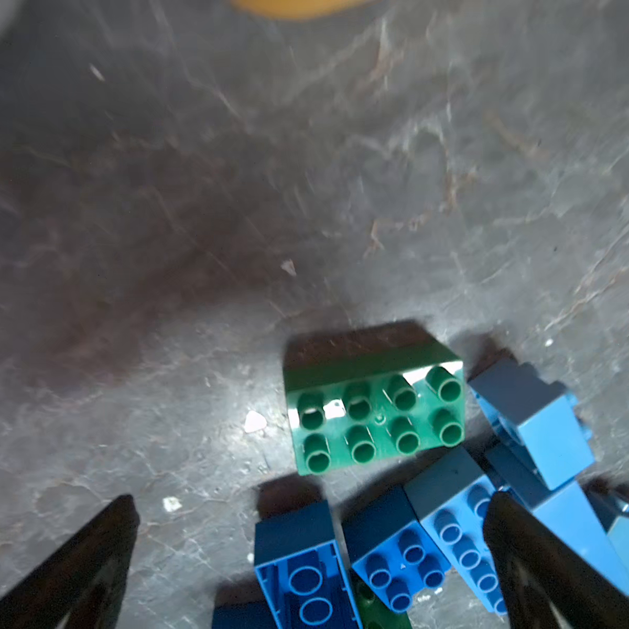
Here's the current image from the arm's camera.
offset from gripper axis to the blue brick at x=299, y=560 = 0.4 centimetres to the left and 5.4 centimetres down
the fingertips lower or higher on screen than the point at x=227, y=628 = Higher
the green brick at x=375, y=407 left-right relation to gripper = Right
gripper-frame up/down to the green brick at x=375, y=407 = 0.5 centimetres up
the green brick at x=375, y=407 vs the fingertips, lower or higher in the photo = Higher
